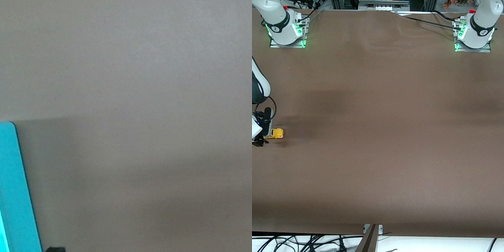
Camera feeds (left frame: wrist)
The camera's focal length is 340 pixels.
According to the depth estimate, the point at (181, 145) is 22.2 in from the camera.
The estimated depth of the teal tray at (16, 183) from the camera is 23.2 in.
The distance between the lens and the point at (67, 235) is 24.7 in.
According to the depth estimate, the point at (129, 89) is 22.5 in from the camera.
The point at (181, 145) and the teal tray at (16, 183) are 10.8 in apart.
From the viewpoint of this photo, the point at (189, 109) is 21.8 in away.
